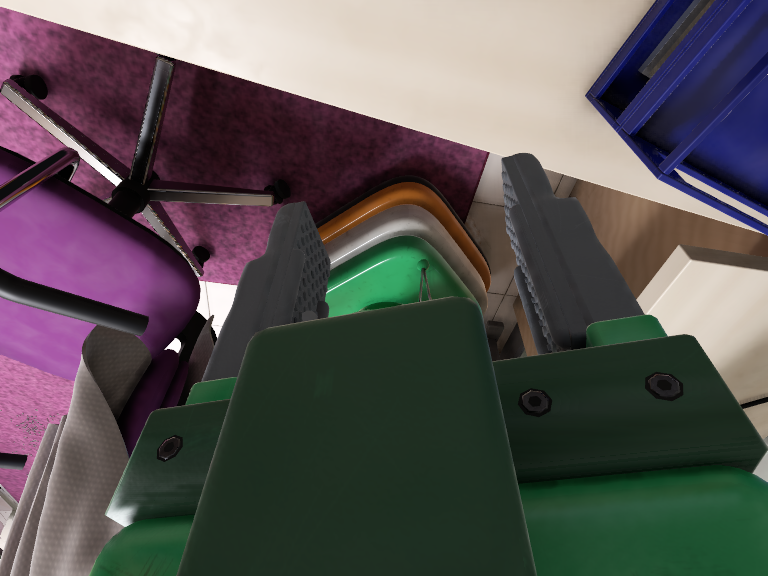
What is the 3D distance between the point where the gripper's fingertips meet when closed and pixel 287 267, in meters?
0.050

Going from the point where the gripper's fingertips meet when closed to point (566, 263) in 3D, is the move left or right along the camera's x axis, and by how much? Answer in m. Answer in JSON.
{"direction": "right", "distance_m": 0.032}

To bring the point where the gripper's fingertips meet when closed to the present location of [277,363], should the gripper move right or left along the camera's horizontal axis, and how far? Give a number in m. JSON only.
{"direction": "left", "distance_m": 0.021}

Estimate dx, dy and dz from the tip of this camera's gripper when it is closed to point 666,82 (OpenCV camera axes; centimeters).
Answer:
(15.0, -8.9, 9.6)

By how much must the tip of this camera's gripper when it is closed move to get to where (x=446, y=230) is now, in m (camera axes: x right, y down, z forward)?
(0.144, -0.115, 0.941)

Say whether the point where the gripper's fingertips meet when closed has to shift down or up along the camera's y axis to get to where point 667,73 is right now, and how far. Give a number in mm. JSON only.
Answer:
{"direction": "up", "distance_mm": 95}

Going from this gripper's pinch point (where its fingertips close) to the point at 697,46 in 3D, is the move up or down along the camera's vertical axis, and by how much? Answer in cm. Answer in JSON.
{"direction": "up", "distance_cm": 10.3}

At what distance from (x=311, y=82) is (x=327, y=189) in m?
0.890

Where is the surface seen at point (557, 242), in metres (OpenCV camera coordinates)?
(0.041, -0.011, 0.105)

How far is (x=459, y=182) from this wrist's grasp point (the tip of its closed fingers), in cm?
107.0

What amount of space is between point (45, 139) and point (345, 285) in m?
0.833

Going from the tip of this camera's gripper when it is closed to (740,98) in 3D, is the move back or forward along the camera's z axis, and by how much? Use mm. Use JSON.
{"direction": "forward", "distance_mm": 51}

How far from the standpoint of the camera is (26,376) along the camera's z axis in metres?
1.777

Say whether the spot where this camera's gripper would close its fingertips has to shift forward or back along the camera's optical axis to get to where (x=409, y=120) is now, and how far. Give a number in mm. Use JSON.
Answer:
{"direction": "forward", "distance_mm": 181}

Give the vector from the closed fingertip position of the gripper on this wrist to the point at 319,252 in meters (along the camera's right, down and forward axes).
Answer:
(-0.031, 0.013, 0.000)

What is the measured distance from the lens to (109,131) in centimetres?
109.3

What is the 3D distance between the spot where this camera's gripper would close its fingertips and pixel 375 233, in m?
0.876

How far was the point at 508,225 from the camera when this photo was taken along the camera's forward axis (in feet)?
0.482

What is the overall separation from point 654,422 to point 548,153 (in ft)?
1.090

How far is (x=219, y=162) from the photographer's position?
1146 mm
